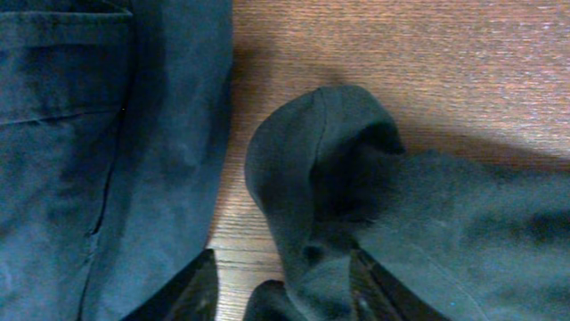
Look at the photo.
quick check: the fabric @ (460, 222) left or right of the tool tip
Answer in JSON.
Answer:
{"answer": "right"}
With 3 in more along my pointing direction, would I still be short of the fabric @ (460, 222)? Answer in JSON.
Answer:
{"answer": false}
